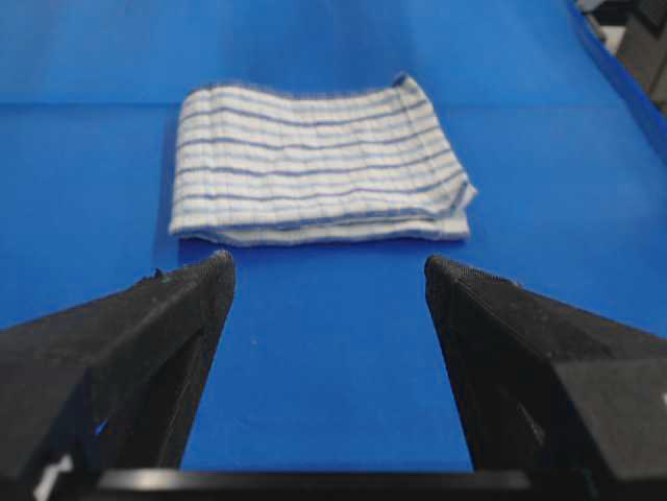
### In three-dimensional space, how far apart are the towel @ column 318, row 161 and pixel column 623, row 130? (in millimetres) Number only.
241

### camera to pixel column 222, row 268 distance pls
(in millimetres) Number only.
153

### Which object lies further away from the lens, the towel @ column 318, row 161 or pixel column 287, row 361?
towel @ column 318, row 161

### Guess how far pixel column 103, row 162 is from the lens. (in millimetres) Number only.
437

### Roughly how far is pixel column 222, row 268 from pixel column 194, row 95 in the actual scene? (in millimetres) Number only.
331

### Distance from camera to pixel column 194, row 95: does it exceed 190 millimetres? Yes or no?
yes

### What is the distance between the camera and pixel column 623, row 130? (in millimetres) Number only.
501

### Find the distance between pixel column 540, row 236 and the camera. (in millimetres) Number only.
414

